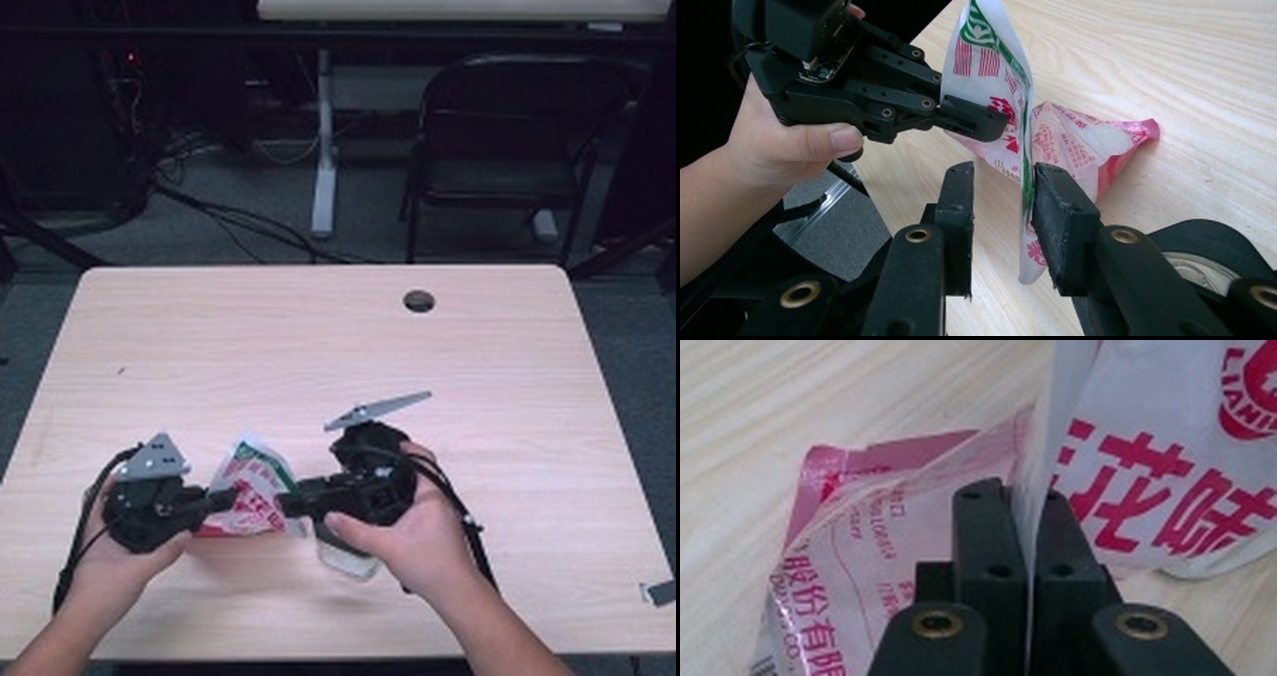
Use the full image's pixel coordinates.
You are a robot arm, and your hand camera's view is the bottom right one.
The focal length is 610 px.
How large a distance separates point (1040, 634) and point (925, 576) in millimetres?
23

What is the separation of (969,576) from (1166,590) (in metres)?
0.153

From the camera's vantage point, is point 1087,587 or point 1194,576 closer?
point 1087,587

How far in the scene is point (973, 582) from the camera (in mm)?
81

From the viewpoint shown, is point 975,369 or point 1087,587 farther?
point 975,369

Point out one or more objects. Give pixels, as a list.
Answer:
- pink packet (863, 545)
- white packet (1239, 377)

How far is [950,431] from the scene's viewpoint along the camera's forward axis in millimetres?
241

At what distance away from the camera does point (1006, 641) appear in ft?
0.268

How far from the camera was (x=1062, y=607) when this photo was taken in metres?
0.080

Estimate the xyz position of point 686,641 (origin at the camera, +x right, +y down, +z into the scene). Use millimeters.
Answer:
(-88, 40, 179)

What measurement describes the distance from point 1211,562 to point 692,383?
0.204 meters

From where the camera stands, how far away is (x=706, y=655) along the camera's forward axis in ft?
0.584

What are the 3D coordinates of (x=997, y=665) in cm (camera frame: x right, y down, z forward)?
(0.3, 2.1, 8.1)

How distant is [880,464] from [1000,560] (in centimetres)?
14.3

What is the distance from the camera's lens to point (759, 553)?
0.652 ft

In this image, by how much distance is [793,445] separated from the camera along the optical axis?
8.85 inches

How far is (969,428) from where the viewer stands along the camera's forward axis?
0.244m

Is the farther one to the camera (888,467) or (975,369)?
(975,369)
